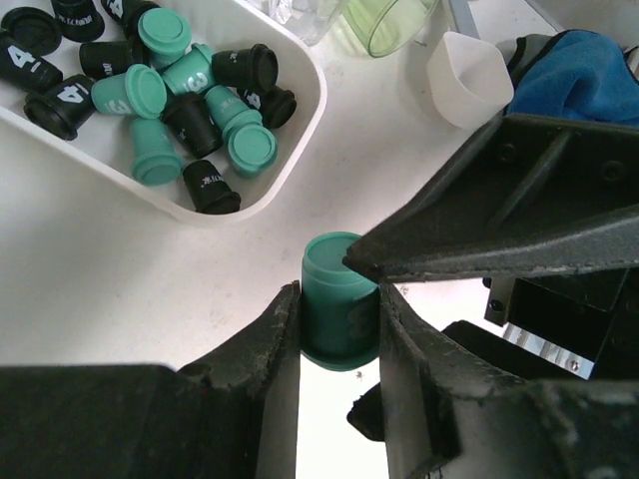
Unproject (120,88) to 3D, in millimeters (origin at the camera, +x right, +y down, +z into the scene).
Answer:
(-136, -104, 263)

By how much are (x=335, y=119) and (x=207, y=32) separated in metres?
0.128

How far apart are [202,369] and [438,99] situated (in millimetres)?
371

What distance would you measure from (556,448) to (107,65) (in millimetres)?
332

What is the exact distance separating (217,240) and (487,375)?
260 mm

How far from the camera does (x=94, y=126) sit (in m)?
0.289

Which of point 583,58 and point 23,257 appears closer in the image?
point 23,257

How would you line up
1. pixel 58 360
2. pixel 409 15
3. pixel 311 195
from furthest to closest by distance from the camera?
pixel 409 15, pixel 311 195, pixel 58 360

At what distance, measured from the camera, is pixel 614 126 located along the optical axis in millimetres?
113

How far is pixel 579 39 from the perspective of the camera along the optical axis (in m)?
0.427

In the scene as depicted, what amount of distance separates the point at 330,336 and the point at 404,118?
30.9cm

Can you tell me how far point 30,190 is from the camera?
0.889 ft

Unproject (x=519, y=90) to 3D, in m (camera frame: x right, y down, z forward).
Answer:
(0.205, -0.155, 0.398)

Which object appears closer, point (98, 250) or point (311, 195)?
point (98, 250)

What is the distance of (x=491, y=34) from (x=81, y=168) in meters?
0.450

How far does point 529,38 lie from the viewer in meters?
0.428

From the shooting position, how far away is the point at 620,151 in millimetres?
109

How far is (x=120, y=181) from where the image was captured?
231 mm

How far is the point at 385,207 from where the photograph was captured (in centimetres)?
35.8

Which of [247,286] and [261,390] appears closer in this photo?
[261,390]

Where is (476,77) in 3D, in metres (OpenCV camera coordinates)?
(0.155, -0.163, 0.385)

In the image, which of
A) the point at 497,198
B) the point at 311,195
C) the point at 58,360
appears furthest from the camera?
the point at 311,195

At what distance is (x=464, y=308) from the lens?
0.363 m
